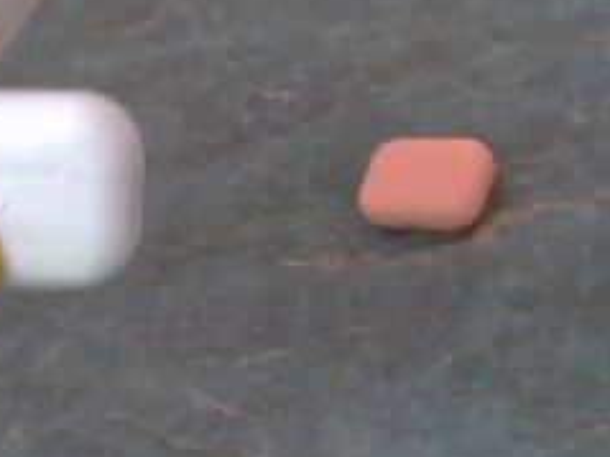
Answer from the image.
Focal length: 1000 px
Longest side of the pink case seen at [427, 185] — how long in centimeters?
6.1
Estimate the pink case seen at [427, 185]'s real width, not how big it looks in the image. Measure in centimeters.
4.3
